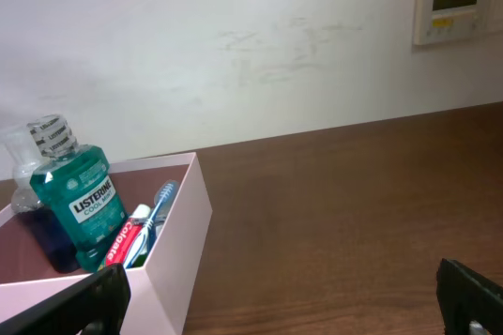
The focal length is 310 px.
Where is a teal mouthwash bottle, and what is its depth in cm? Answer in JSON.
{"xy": [71, 183], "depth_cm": 30.0}
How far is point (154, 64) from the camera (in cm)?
55.1
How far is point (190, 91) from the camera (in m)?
0.579
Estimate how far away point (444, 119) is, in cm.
60.4
